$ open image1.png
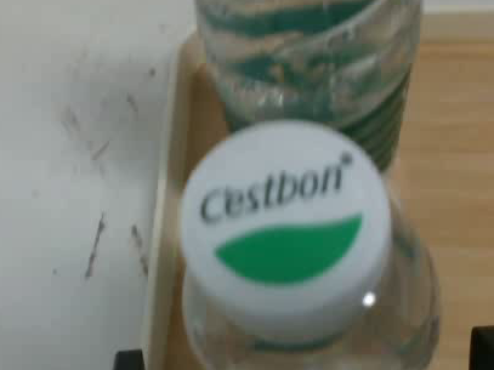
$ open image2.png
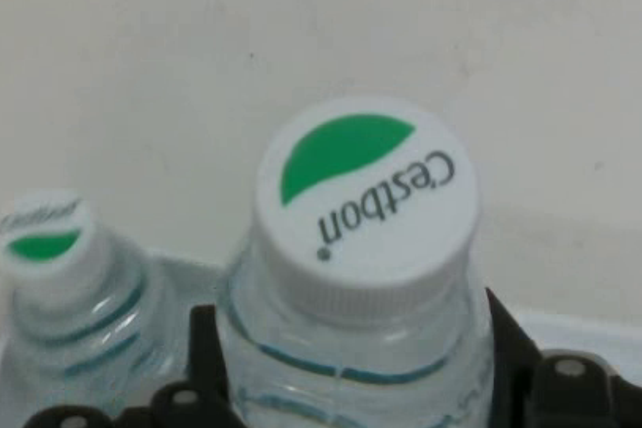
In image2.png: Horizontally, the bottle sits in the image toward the left.
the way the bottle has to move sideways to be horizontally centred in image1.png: left.
